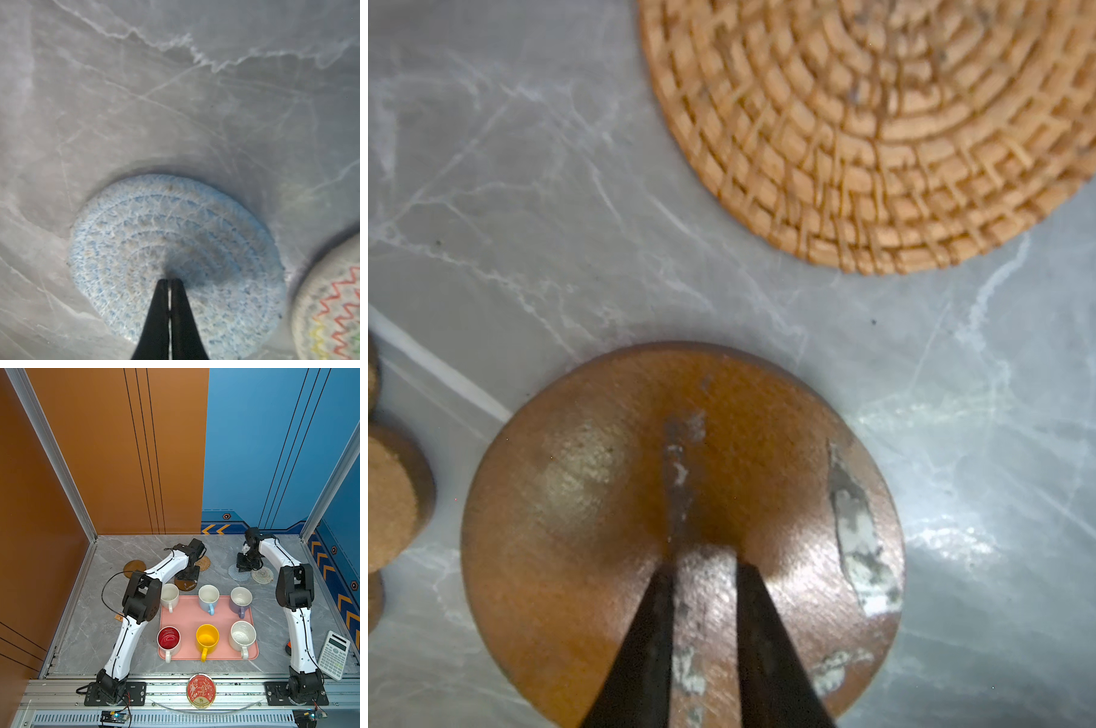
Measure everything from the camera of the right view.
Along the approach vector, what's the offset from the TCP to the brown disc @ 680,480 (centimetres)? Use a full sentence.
In the pointing direction, the distance still to close between the jaws and the brown disc @ 680,480 is 1.2 cm.
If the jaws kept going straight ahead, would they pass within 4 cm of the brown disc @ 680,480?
yes
